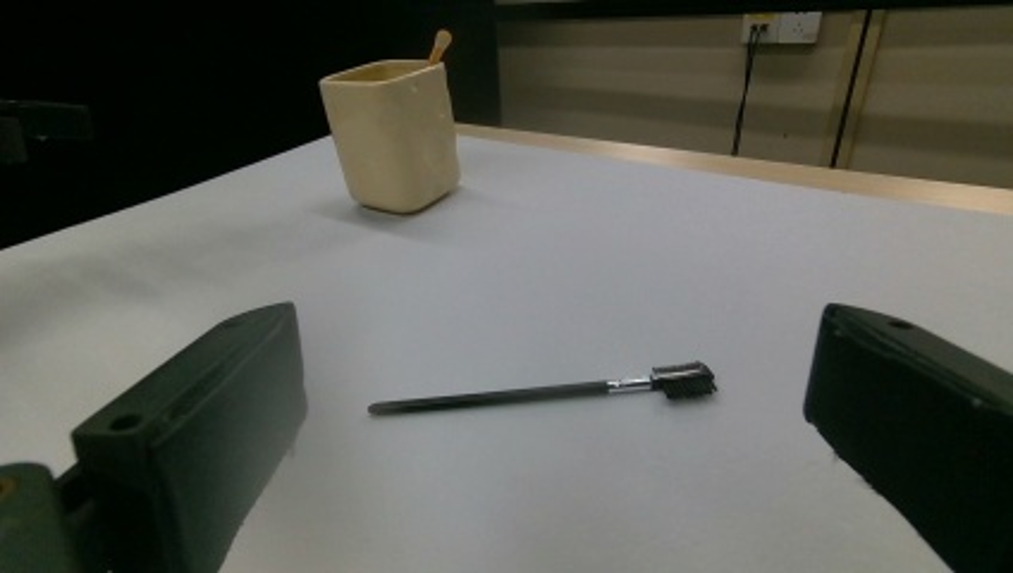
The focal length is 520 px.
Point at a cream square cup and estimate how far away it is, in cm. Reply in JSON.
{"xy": [395, 134], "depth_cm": 40.0}
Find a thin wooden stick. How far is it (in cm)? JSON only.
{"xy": [440, 44], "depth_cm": 41.8}
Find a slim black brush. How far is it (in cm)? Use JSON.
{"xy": [543, 395], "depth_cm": 24.5}
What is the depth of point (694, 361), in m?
0.26
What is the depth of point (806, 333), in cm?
26.3
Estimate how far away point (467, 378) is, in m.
0.26
